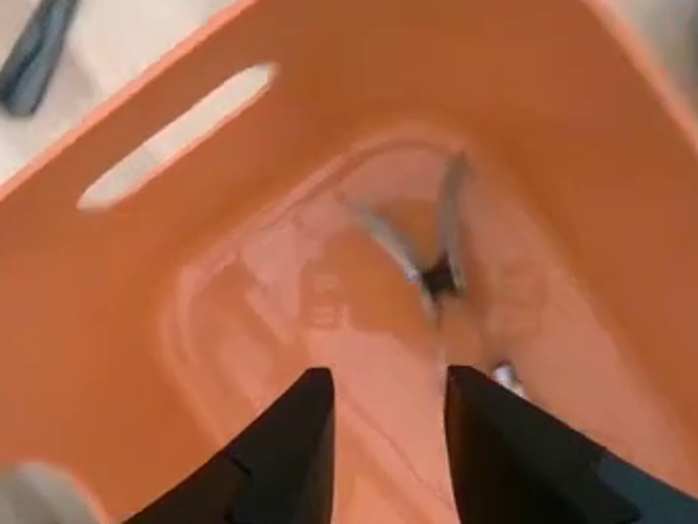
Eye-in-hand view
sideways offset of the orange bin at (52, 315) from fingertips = left by 0.096 meters
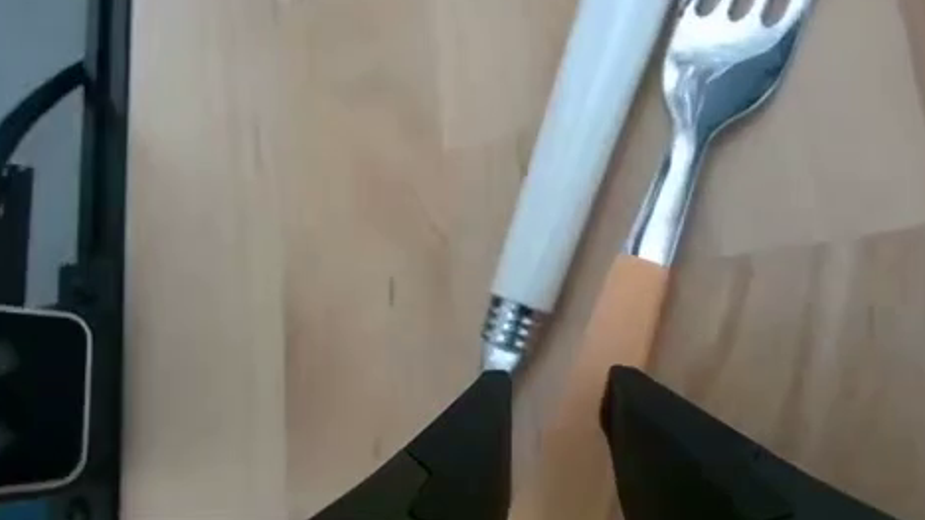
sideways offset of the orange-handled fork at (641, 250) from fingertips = right by 0.013 meters
